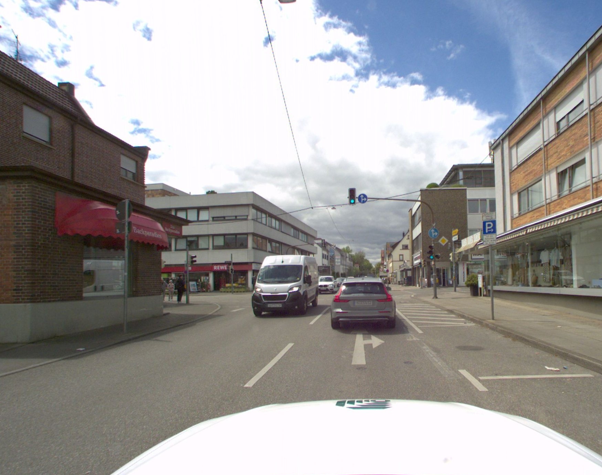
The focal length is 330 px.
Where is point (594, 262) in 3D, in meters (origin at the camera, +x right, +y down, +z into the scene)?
(9.36, 0.73, 9.16)

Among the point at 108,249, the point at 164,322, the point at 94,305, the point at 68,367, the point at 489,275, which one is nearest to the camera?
the point at 68,367

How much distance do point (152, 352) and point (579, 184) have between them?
621 inches

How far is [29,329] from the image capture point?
9151mm

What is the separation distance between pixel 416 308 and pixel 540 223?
5.90 meters

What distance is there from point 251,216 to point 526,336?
39910 mm

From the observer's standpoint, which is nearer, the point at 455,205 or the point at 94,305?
the point at 94,305

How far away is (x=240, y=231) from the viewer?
43896 mm

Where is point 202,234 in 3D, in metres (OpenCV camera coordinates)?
(-11.92, -0.10, 45.47)

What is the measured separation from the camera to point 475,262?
121 feet

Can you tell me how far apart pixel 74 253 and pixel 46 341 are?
2472 mm

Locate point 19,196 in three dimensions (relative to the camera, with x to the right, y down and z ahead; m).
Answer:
(-6.75, -0.93, 9.74)

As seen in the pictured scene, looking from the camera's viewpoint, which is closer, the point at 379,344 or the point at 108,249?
the point at 379,344

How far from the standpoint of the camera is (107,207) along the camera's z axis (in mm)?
11155

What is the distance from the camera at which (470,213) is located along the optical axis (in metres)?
34.7

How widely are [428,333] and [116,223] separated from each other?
9.30 m

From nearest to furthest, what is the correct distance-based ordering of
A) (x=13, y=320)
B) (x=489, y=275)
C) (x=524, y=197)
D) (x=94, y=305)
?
(x=13, y=320)
(x=94, y=305)
(x=489, y=275)
(x=524, y=197)

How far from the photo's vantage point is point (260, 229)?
149 ft

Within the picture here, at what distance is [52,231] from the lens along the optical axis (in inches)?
395

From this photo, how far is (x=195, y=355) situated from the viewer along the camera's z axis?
7034mm

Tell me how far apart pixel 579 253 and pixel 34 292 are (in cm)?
1533

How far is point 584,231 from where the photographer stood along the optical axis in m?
9.37
